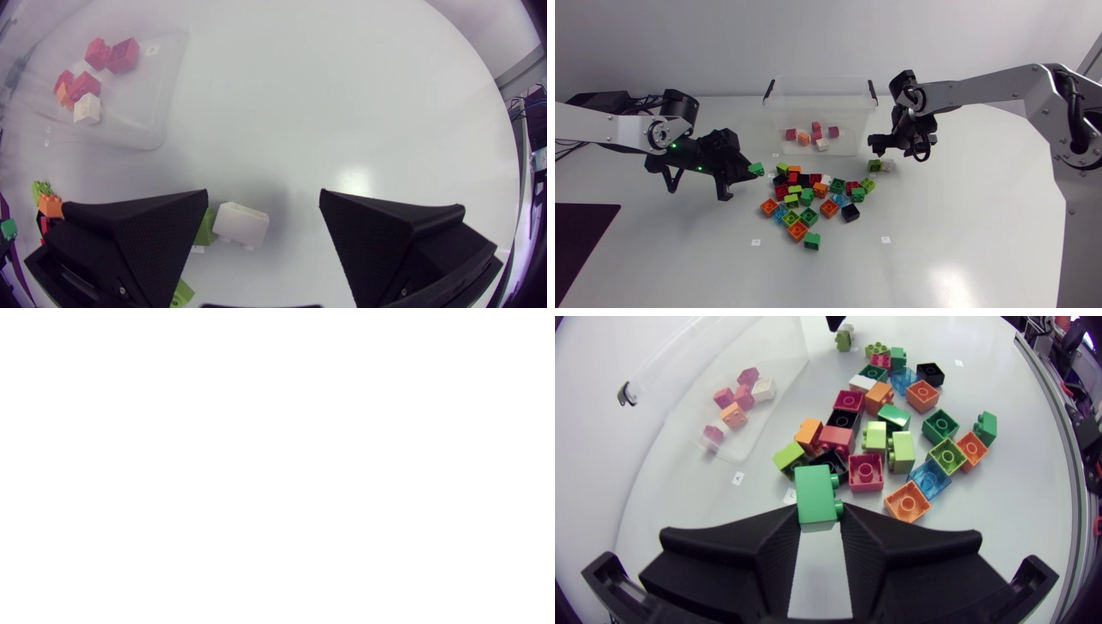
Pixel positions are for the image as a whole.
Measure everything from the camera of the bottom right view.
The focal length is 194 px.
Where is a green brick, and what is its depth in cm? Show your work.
Location: (816, 492)
Edge pixels: (816, 466), (821, 521)
Size in the image = sqrt((821 - 816)^2 + (521 - 466)^2) = 55 px
True size: about 3.1 cm
Distance from the camera = focal length * true size / size in the image = 194 * 3.1 / 55 = 10.9 cm
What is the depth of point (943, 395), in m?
0.221
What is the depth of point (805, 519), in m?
0.095
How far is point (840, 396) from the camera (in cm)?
23.3
